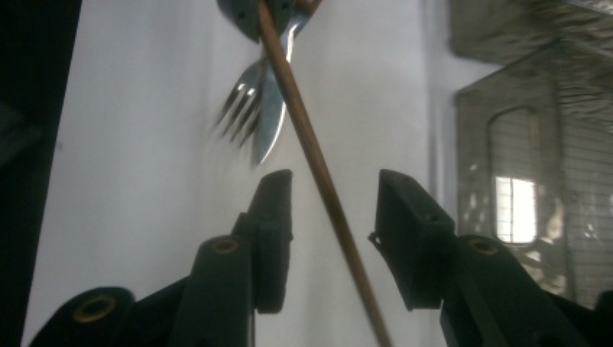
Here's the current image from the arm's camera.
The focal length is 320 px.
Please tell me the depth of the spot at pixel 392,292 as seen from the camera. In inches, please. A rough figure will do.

It's about 8 inches away.

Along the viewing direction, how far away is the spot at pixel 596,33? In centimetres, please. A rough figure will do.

Estimated at 21 centimetres.

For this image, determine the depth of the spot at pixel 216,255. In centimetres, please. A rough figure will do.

Approximately 6 centimetres.

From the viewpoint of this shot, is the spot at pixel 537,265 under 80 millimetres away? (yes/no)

No.

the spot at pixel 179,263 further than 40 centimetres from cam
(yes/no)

No.

